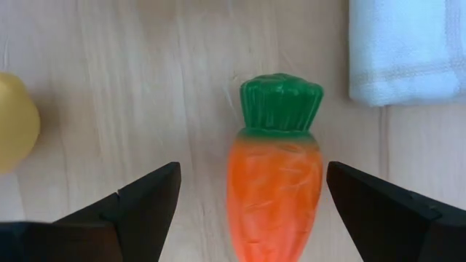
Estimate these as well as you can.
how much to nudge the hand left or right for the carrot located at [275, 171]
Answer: 0.4 cm right.
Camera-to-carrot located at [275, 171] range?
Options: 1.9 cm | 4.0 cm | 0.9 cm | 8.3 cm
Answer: 8.3 cm
